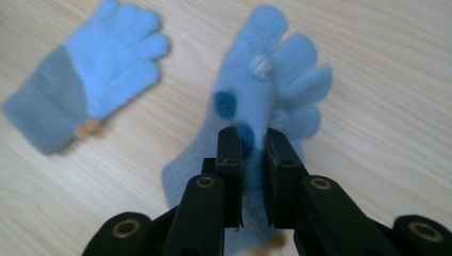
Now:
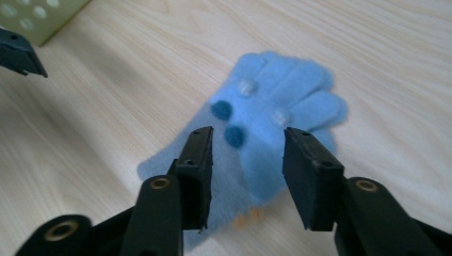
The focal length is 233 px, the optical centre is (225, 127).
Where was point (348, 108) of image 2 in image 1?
[170, 46]
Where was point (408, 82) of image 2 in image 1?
[215, 23]
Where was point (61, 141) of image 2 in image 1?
out of view
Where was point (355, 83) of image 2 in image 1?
[177, 26]
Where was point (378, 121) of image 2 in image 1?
[192, 54]
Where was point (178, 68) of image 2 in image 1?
[29, 20]
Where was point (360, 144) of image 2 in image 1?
[177, 73]
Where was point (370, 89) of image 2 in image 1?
[188, 30]
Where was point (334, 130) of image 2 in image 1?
[159, 64]
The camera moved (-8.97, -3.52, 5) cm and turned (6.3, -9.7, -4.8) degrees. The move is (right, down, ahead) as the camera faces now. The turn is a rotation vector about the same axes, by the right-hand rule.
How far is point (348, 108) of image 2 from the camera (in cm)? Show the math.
Same point in image 1: (170, 46)
Lens distortion: small
Without the rotation = (170, 46) rotated by (-6.3, 9.7, 4.8) degrees = (217, 73)
Shift in x = 217 - 348 = -131 px
Pixels from centre = 217 - 225 = -8 px
Depth = (focal length * move right - pixels from centre * move ahead) / shift = (233 * (-8.97) - (-8) * 5) / (-131) = (-2090.01 - (-40)) / (-131) = -2050.01 / (-131) = 15.6 cm
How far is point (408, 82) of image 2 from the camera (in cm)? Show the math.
Same point in image 1: (215, 23)
Lens distortion: small
Without the rotation = (215, 23) rotated by (-6.3, 9.7, 4.8) degrees = (262, 53)
Shift in x = 262 - 408 = -146 px
Pixels from centre = 262 - 225 = 37 px
Depth = (focal length * move right - pixels from centre * move ahead) / shift = (233 * (-8.97) - 37 * 5) / (-146) = (-2090.01 - 185) / (-146) = -2275.01 / (-146) = 15.6 cm
